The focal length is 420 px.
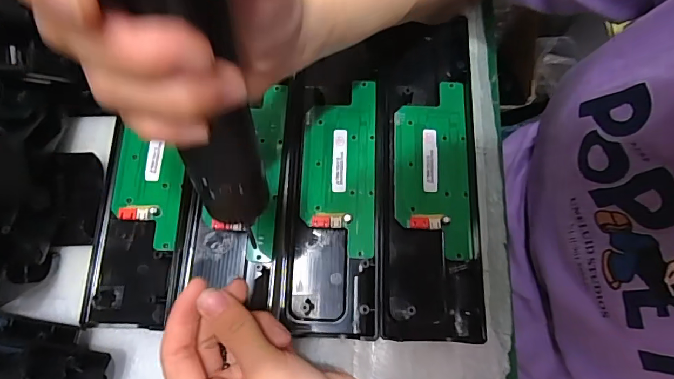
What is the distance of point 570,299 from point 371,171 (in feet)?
0.536

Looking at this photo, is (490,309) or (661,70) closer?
(661,70)

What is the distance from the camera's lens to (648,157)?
8.98 inches

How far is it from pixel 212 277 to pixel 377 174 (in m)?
0.142

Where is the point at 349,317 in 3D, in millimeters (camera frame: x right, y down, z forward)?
(9, 90, 298)

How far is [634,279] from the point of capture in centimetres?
24.0

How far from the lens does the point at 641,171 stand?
234 mm

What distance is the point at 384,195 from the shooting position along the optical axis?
31.8 cm

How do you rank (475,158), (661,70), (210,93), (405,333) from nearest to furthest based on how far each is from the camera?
(210,93) < (661,70) < (405,333) < (475,158)

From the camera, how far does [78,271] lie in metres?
0.311

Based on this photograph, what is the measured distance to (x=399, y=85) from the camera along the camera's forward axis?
341 mm

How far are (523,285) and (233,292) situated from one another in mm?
262

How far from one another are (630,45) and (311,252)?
0.775 ft

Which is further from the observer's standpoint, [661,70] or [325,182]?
[325,182]

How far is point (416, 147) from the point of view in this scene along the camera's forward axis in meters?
0.319

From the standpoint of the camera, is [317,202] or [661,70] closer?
[661,70]

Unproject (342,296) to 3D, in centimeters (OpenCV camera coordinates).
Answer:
(0.4, 7.7, 30.3)

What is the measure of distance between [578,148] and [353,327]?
7.43 inches

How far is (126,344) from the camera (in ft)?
0.978

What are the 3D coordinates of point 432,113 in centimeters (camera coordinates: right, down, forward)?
(7.4, -5.8, 32.7)

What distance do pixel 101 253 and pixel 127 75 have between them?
8.98 inches

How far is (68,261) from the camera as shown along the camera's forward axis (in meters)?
0.313

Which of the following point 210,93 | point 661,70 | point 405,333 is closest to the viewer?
point 210,93
